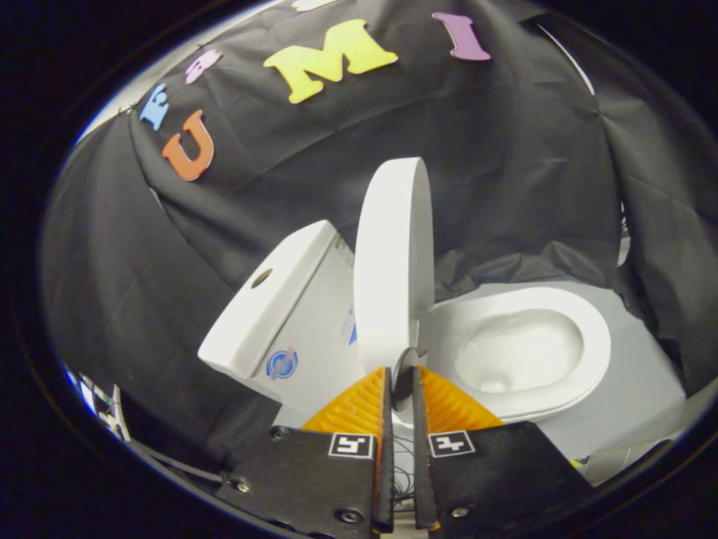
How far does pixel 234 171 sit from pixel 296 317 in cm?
78.6

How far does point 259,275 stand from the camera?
44.3 centimetres

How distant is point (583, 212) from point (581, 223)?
0.193 ft

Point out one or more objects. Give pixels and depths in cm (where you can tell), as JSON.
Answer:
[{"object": "pale grey floor", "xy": [644, 382]}, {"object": "white seat ring", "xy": [592, 340]}, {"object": "open bowl", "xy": [522, 352]}, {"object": "tank", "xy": [304, 322], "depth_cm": 35.2}, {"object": "white toilet lid", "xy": [394, 263]}]

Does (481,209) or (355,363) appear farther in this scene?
(481,209)

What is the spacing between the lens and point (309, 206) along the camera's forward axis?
2.883 feet

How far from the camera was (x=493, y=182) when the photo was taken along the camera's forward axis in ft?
2.368

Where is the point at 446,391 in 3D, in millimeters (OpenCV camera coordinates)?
(40, 70, 99)

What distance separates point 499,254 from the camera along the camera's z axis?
0.913m

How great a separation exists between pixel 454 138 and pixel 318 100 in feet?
1.565

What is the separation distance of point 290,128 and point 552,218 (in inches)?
41.11

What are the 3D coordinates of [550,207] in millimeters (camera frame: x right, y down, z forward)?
(712, -280, 669)

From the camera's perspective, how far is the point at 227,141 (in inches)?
26.84

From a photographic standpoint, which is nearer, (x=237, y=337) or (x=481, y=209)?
(x=237, y=337)

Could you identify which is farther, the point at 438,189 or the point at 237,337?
the point at 438,189

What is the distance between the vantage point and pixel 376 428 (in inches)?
2.97

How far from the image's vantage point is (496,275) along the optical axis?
969 millimetres

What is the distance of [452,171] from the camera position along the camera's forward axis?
730 millimetres
